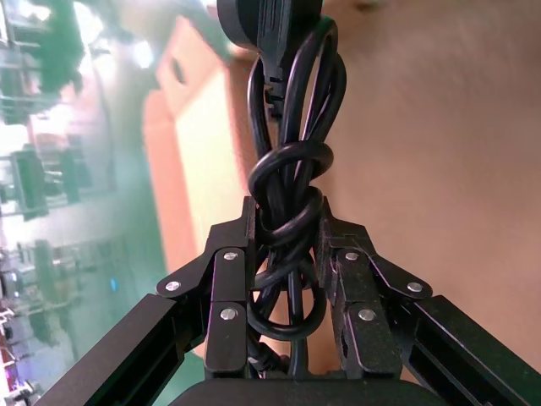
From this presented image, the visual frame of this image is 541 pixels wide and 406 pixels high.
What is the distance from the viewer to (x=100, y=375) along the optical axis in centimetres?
8.1

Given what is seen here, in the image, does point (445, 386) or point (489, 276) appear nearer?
point (445, 386)

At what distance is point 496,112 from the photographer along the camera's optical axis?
0.614ft

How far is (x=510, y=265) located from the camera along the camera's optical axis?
19.8 centimetres

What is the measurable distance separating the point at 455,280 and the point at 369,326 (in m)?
0.153

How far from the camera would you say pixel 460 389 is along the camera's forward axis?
9.2 centimetres

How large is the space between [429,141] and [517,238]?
6.8 centimetres

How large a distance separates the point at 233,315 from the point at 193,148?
275 mm

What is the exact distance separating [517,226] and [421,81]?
0.093 metres

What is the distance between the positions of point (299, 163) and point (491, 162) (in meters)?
0.115

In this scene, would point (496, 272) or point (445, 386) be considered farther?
point (496, 272)

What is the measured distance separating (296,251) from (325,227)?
0.018m

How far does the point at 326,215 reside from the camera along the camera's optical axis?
148 millimetres

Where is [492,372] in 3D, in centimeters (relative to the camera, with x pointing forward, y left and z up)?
(8.3, -5.0, -3.8)

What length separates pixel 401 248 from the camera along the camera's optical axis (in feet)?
0.777

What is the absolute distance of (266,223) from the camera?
154 mm

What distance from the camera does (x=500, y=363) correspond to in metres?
0.085

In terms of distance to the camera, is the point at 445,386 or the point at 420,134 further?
the point at 420,134

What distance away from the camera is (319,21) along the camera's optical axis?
13.2 centimetres

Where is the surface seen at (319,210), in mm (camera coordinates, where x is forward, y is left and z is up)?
(149, -19, -3)

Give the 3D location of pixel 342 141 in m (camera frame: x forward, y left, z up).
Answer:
(0.250, -0.049, 0.041)
